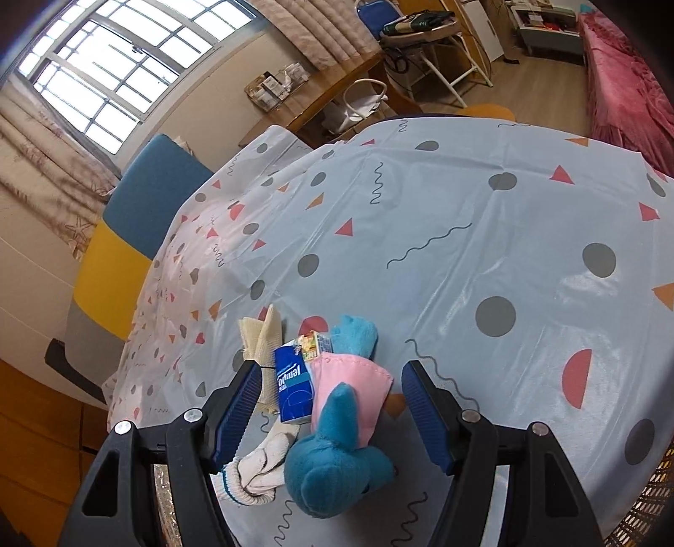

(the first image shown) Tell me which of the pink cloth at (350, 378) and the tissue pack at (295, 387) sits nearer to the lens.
I'd say the pink cloth.
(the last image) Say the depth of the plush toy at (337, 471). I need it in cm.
Maybe 12 centimetres.
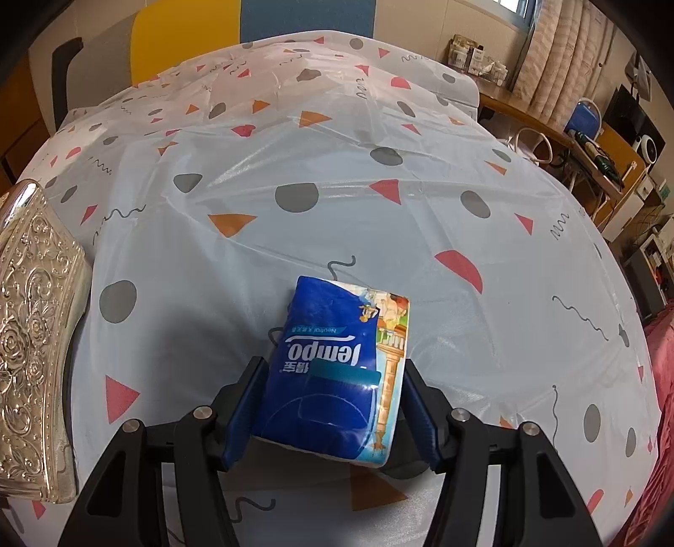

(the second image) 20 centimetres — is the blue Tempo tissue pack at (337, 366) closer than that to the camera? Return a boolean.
true
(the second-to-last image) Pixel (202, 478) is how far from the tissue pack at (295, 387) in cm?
Close to 16 centimetres.
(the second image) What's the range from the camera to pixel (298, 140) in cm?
20 centimetres.
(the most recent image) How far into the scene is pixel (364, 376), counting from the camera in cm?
I'd estimate 9 centimetres.
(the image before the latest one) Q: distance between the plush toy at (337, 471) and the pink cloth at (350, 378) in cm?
About 6 centimetres apart.
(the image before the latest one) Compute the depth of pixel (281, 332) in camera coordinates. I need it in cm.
Maybe 27 centimetres.
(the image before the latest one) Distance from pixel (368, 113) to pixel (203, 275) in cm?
It comes to 70 centimetres.
